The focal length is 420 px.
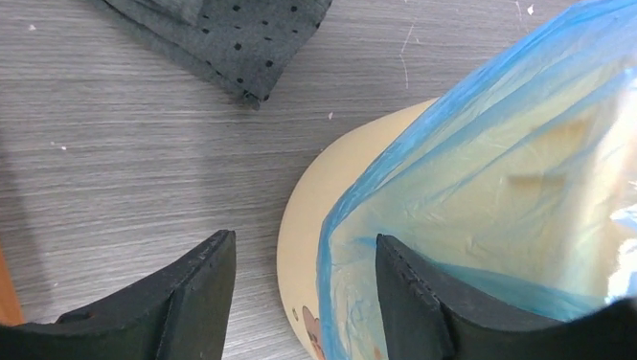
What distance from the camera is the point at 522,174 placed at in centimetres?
11.1

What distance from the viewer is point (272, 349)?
0.303 m

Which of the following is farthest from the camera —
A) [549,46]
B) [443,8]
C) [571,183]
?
[443,8]

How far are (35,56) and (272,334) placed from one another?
0.785ft

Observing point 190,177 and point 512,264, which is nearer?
point 512,264

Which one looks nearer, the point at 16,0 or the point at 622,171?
the point at 622,171

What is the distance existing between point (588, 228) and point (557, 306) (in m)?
0.019

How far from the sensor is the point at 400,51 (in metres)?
0.358

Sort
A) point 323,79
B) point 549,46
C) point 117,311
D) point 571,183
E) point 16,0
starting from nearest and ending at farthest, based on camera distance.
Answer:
point 117,311, point 571,183, point 549,46, point 16,0, point 323,79

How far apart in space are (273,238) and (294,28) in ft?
0.488

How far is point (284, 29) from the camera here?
10.86 inches

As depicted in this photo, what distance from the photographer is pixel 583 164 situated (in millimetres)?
98

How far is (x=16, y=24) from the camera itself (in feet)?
0.784

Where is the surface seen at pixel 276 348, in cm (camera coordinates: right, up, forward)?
(-3.2, -12.6, 30.5)

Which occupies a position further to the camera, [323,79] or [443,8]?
[443,8]

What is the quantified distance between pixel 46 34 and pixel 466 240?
264 mm

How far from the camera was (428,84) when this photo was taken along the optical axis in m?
0.371

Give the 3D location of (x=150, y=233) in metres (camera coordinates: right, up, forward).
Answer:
(-0.110, -0.035, 0.269)

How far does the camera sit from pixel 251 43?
9.96 inches

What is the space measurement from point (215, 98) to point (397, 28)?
0.560 feet

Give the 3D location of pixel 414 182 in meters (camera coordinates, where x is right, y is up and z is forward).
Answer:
(0.033, -0.001, 0.142)

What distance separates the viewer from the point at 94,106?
256mm

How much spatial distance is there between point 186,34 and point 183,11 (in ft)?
0.049
